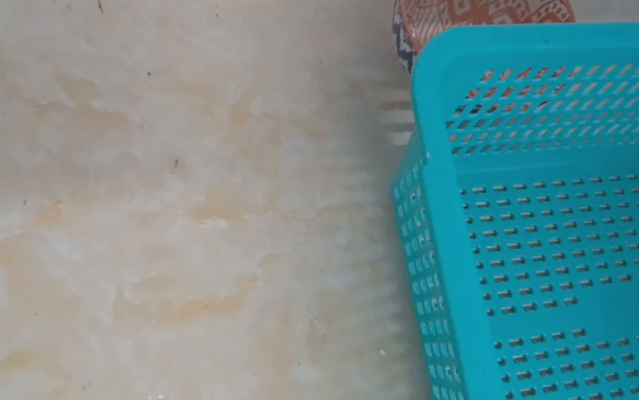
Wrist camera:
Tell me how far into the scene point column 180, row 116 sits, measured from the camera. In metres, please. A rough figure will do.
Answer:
About 0.31 m.
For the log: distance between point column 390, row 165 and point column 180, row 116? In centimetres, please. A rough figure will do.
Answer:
About 13 cm.
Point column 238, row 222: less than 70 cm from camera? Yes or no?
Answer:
Yes.
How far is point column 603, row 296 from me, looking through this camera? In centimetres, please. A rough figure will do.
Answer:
About 39 cm.
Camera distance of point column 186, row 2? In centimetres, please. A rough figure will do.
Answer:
About 33 cm.
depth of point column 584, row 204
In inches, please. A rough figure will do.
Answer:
About 16 in.
